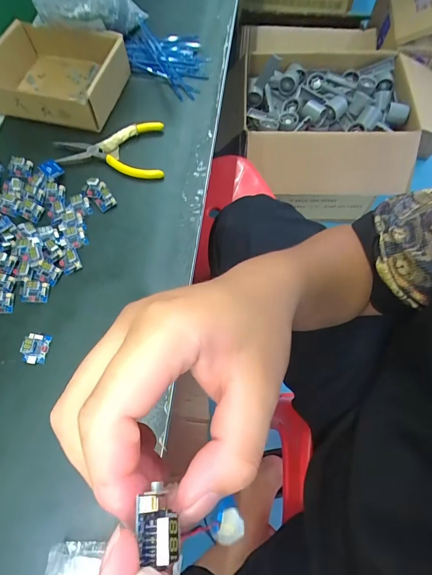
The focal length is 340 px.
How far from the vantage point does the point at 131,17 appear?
55.3cm

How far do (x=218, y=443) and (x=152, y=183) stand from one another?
38.1 cm

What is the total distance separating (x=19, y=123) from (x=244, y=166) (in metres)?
0.493

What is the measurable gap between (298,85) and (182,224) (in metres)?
0.929

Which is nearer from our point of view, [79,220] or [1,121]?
[79,220]

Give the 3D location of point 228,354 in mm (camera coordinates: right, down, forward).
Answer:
(5, 29, 145)

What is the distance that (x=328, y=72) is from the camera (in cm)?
106.2

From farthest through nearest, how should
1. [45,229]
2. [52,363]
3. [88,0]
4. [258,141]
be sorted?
1. [258,141]
2. [88,0]
3. [45,229]
4. [52,363]

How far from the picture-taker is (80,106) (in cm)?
43.9

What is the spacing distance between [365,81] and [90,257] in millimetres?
1107

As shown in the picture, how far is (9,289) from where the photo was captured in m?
0.373

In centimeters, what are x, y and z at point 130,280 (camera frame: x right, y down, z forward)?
(-9.7, -0.8, 38.2)

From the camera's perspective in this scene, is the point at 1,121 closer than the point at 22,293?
No

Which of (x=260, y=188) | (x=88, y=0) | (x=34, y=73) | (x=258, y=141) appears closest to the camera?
(x=88, y=0)

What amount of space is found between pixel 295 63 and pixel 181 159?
83.4 cm

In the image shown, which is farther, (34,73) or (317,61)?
(317,61)

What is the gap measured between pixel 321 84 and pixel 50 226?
1009 millimetres

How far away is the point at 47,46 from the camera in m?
0.521

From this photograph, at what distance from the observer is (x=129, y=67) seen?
52.0cm

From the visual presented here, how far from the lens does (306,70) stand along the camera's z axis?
1039 millimetres

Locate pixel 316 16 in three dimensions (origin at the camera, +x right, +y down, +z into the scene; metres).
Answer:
(0.339, -0.915, 1.131)

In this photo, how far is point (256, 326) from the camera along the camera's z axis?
0.156 m

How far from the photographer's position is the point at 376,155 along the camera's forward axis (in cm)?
99.2
